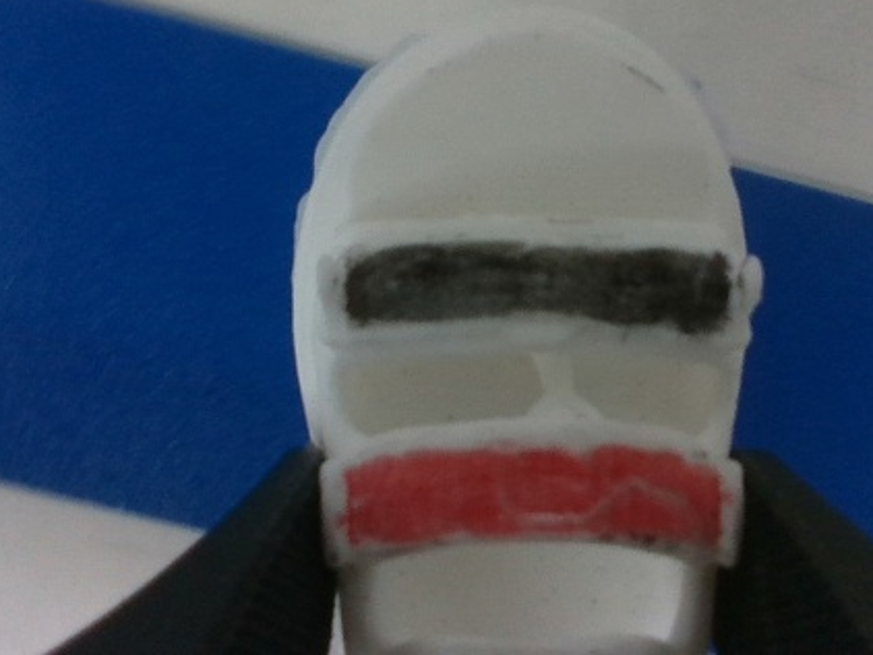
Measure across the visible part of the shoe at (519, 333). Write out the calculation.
Real span: about 8.5 cm
Endpoints: (294, 333), (749, 333)
Span in the image = 749 - 294 = 455 px
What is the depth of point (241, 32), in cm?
17.0
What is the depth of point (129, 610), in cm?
8.0
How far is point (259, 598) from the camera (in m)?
0.086
